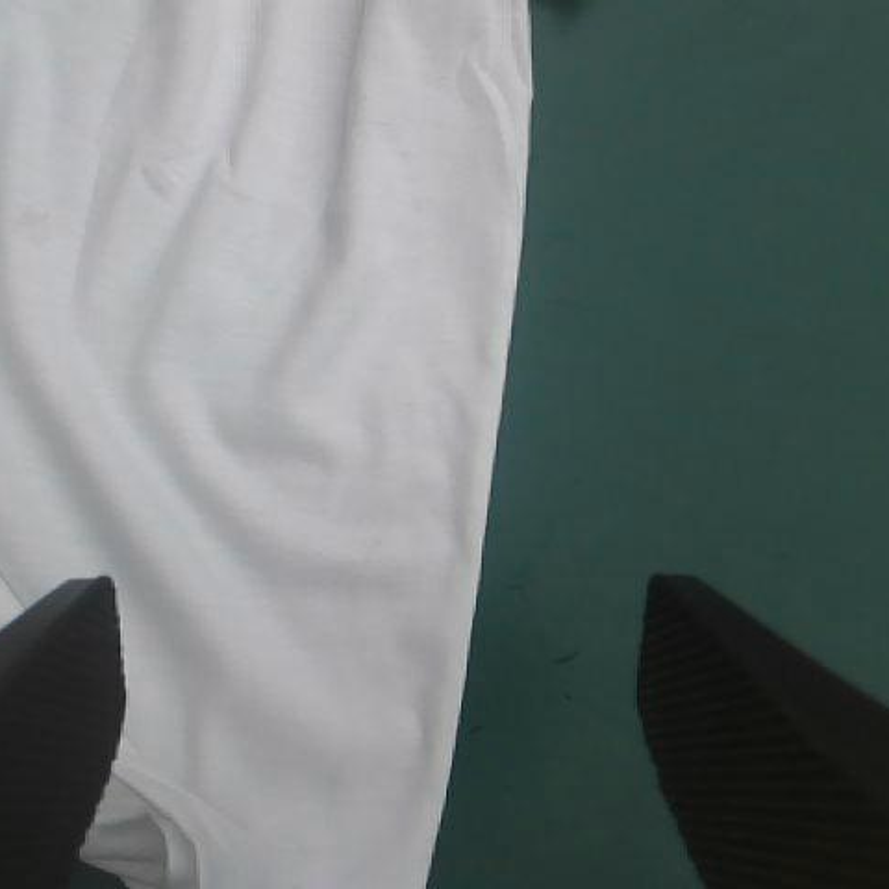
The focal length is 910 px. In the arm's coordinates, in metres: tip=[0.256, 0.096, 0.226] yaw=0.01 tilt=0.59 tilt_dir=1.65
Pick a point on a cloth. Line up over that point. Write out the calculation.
Cloth: at (147, 276)
Going straight down, the gripper lands at: (387, 623)
Offset right in the image ≈ -0.075 m
Offset up in the image ≈ 0.103 m
Image right, in the arm's axes = (cos(yaw), sin(yaw)) = (cos(0.01), sin(0.01)) = (1.000, 0.010)
Image up, in the arm's axes = (-sin(yaw), cos(yaw)) = (-0.010, 1.000)
Move = offset right × image right + offset up × image up = -0.075 × (1.000, 0.010) + 0.103 × (-0.010, 1.000) = (-0.076, 0.102) m
Target = tip + move = (0.256, 0.096) + (-0.076, 0.102) = (0.180, 0.198) m
Length of the move = √((-0.076)² + 0.102²) = 0.127 m
Lined up to begin with (within 0.02 m)? 0.127 ≥ 0.02, so no
